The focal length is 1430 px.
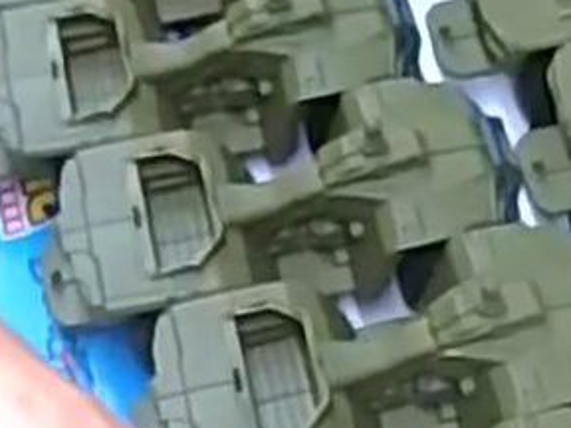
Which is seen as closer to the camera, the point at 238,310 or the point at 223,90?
the point at 238,310

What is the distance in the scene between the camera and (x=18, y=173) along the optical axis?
1.963ft

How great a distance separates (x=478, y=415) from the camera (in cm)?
54.8

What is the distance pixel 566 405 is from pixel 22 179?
0.794 ft

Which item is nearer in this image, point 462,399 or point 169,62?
point 462,399

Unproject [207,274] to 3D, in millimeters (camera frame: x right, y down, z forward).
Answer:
(-30, 24, 558)

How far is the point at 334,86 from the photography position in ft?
1.996

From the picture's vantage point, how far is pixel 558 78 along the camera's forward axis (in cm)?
59.7

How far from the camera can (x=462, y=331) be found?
0.525 metres

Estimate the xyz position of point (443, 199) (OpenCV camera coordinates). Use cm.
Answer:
(6.3, -0.6, 56.8)

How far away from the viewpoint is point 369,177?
0.568m

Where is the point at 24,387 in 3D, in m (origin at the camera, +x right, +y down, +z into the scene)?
(-0.044, 0.029, 0.242)

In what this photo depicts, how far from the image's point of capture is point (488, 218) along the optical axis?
567 millimetres

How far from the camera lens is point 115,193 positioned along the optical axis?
0.579 metres

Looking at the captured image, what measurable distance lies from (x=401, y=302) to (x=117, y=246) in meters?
0.121

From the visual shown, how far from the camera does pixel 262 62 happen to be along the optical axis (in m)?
0.612

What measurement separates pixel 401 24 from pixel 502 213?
0.100 m

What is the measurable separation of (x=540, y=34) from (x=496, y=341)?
0.150 m

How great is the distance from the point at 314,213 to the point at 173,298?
71 millimetres

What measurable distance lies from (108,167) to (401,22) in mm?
140

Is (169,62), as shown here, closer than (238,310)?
No
